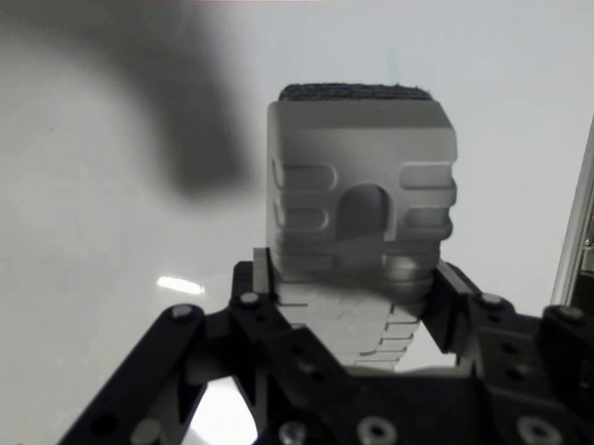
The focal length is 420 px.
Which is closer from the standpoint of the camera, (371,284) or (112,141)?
(371,284)

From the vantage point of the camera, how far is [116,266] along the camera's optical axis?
30.2 centimetres

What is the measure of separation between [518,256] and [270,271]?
1.166 feet

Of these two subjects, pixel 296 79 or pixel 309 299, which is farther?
pixel 296 79

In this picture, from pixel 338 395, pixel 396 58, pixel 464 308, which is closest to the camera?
pixel 338 395

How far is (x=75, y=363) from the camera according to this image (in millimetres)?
295

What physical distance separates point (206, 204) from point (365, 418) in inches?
10.30

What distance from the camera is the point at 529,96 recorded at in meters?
0.41

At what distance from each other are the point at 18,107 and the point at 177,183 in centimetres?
11.6

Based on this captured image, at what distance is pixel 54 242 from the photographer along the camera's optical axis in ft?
0.94

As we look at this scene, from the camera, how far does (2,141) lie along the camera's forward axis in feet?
0.87

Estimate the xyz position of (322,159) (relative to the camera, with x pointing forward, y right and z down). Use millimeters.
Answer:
(128, 7, -19)

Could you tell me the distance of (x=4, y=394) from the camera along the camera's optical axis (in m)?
0.28

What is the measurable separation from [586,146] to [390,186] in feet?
1.33

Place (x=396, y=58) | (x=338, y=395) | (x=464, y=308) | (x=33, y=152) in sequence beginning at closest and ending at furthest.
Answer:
(x=338, y=395) → (x=464, y=308) → (x=33, y=152) → (x=396, y=58)

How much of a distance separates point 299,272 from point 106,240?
0.21 m

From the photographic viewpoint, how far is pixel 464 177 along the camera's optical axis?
1.299 feet

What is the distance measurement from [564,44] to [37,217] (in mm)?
475

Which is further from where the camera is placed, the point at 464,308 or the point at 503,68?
the point at 503,68

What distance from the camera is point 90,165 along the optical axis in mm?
288

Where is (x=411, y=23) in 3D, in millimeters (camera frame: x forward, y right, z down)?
(358, 94, -164)

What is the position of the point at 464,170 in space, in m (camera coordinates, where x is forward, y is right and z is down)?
(0.395, 0.149, -0.047)

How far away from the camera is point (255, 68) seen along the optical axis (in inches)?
12.58
